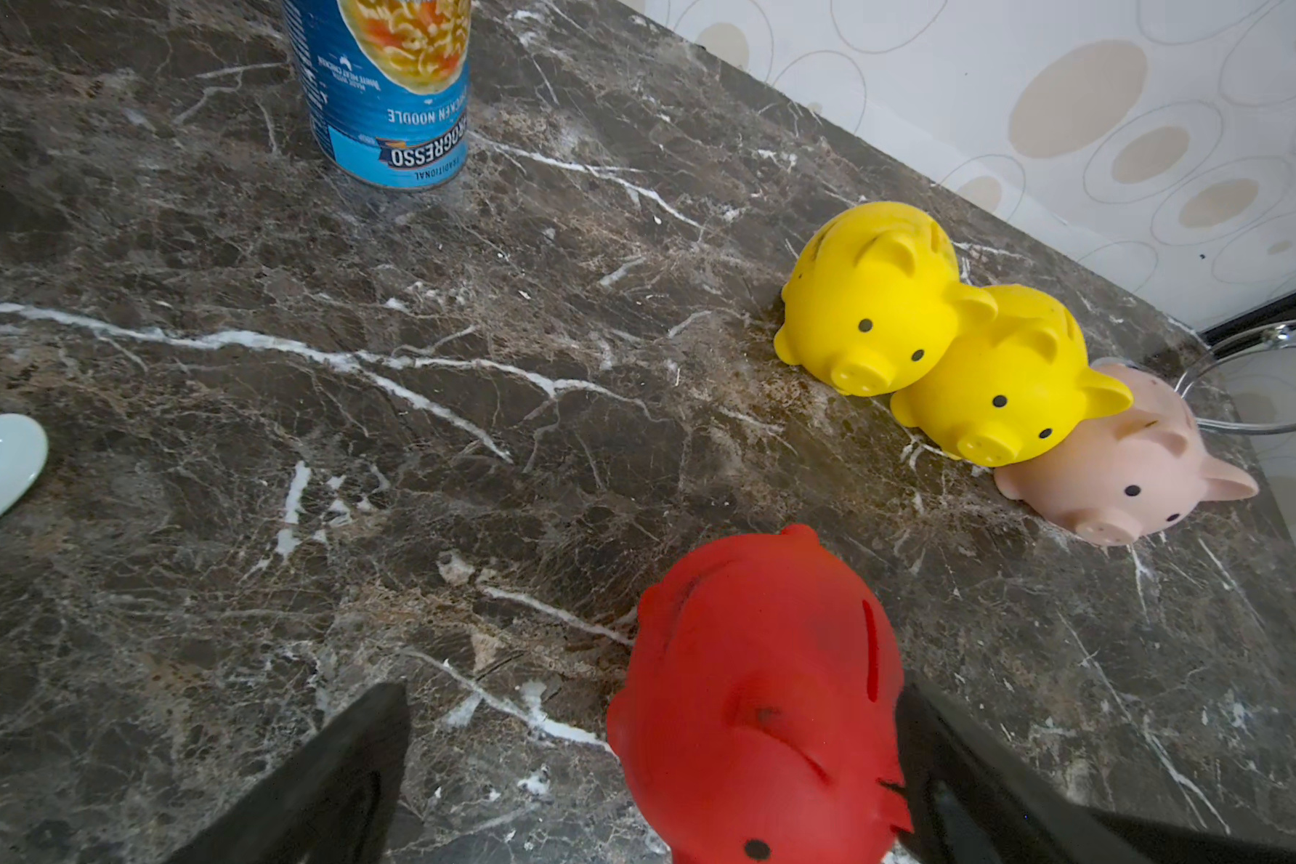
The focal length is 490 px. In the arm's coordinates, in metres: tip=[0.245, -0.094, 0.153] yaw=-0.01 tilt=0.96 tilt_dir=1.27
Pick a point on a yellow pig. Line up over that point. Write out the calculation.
Yellow pig: pixel (879, 304)
Spot straight below the gripper: (526, 695)
Error right in the picture ≈ 0.161 m
Error up in the picture ≈ 0.183 m
Picture right, in the arm's axes = (cos(yaw), sin(yaw)) = (cos(-0.01), sin(-0.01)) = (1.000, -0.010)
Picture up, in the arm's axes = (-sin(yaw), cos(yaw)) = (0.010, 1.000)
Move = error right × picture right + error up × picture up = 0.161 × (1.000, -0.010) + 0.183 × (0.010, 1.000) = (0.163, 0.181) m
New position = tip + move = (0.245, -0.094) + (0.163, 0.181) = (0.408, 0.087) m
Length of the move = √(0.163² + 0.181²) = 0.244 m
Lined up to begin with (within 0.02 m)? 0.244 ≥ 0.02, so no
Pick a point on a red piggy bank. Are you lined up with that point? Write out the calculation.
Red piggy bank: pixel (752, 710)
Spot straight below the gripper: (526, 695)
Error right in the picture ≈ 0.046 m
Error up in the picture ≈ -0.003 m
Picture right, in the arm's axes = (cos(yaw), sin(yaw)) = (cos(-0.01), sin(-0.01)) = (1.000, -0.010)
Picture up, in the arm's axes = (-sin(yaw), cos(yaw)) = (0.010, 1.000)
Move = error right × picture right + error up × picture up = 0.046 × (1.000, -0.010) + (-0.003) × (0.010, 1.000) = (0.046, -0.003) m
New position = tip + move = (0.245, -0.094) + (0.046, -0.003) = (0.291, -0.097) m
Length of the move = √(0.046² + (-0.003)²) = 0.046 m
Lined up (within 0.02 m)? 0.046 ≥ 0.02, so no
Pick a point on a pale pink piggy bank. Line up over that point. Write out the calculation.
Pale pink piggy bank: pixel (1130, 470)
Spot straight below the gripper: (526, 695)
Error right in the picture ≈ 0.346 m
Error up in the picture ≈ 0.113 m
Picture right, in the arm's axes = (cos(yaw), sin(yaw)) = (cos(-0.01), sin(-0.01)) = (1.000, -0.010)
Picture up, in the arm's axes = (-sin(yaw), cos(yaw)) = (0.010, 1.000)
Move = error right × picture right + error up × picture up = 0.346 × (1.000, -0.010) + 0.113 × (0.010, 1.000) = (0.347, 0.110) m
New position = tip + move = (0.245, -0.094) + (0.347, 0.110) = (0.592, 0.016) m
Length of the move = √(0.347² + 0.110²) = 0.364 m
Lined up to begin with (within 0.02 m)? 0.364 ≥ 0.02, so no
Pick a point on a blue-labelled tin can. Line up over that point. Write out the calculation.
Blue-labelled tin can: pixel (380, 52)
Spot straight below the gripper: (526, 695)
Error right in the picture ≈ -0.102 m
Error up in the picture ≈ 0.246 m
Picture right, in the arm's axes = (cos(yaw), sin(yaw)) = (cos(-0.01), sin(-0.01)) = (1.000, -0.010)
Picture up, in the arm's axes = (-sin(yaw), cos(yaw)) = (0.010, 1.000)
Move = error right × picture right + error up × picture up = -0.102 × (1.000, -0.010) + 0.246 × (0.010, 1.000) = (-0.100, 0.247) m
New position = tip + move = (0.245, -0.094) + (-0.100, 0.247) = (0.145, 0.153) m
Length of the move = √((-0.100)² + 0.247²) = 0.266 m
Lined up to begin with (within 0.02 m)? 0.266 ≥ 0.02, so no
